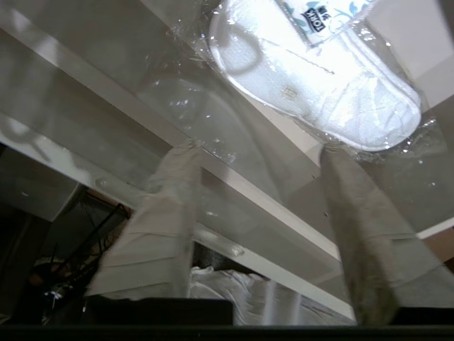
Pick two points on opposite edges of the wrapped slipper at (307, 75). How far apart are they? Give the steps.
True size: about 18.2 cm
Opposite edges: (223, 75), (397, 75)
Size in the image = 397 - 223 = 174 px
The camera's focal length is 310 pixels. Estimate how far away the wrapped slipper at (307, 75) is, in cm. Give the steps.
Distance from the camera = focal length * true size / size in the image = 310 * 18.2 / 174 = 32.4 cm
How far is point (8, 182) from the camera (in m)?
0.628
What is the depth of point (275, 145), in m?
0.368
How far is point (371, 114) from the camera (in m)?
0.344
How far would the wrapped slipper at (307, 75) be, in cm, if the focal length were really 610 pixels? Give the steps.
Distance from the camera = focal length * true size / size in the image = 610 * 18.2 / 174 = 63.8 cm
